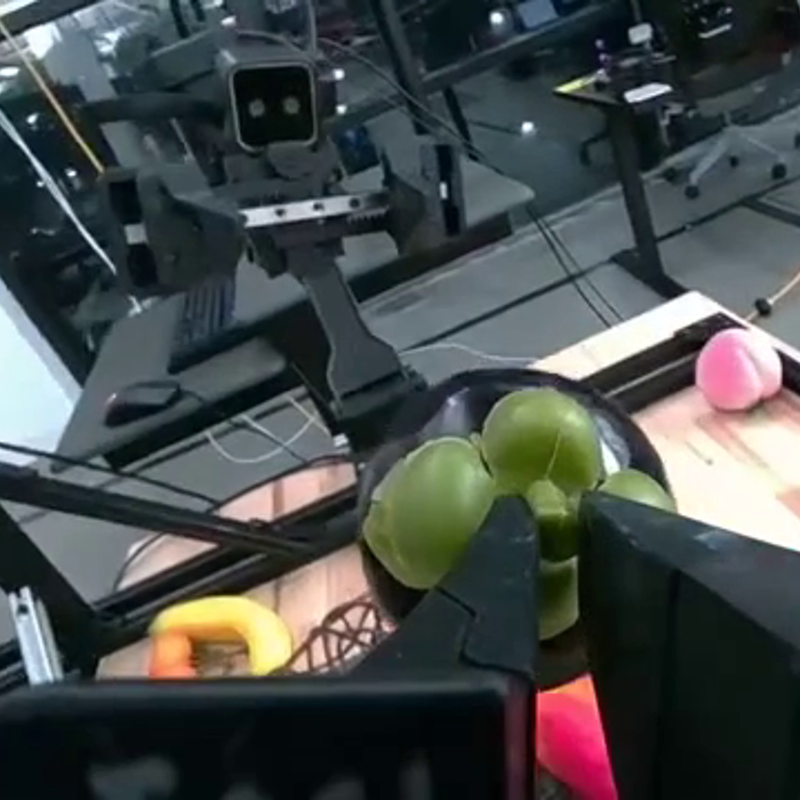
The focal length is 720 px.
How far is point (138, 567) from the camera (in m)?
0.795
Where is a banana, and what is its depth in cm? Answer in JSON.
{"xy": [214, 618], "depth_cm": 65.1}
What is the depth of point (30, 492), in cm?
62.7
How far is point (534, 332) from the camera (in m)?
2.874
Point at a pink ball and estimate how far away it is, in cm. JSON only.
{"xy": [738, 363], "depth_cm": 67.0}
